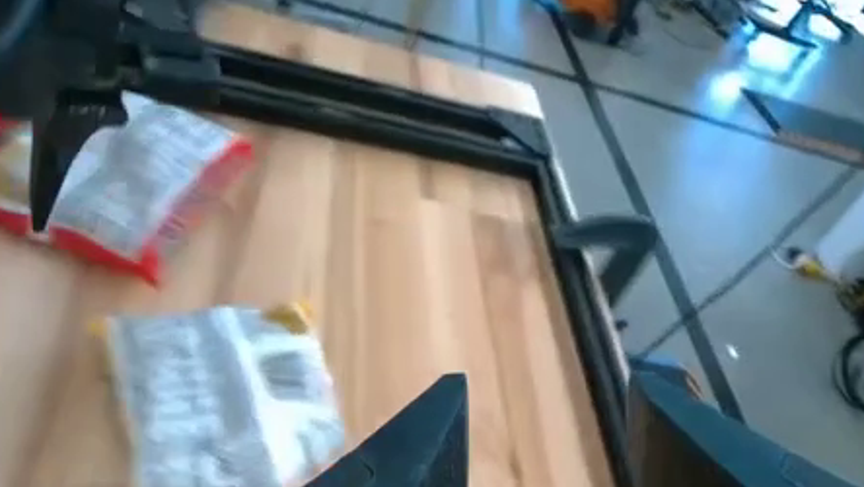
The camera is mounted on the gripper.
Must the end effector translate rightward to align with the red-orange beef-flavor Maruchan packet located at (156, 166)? No.
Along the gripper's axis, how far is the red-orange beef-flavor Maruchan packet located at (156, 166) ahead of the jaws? 274mm.
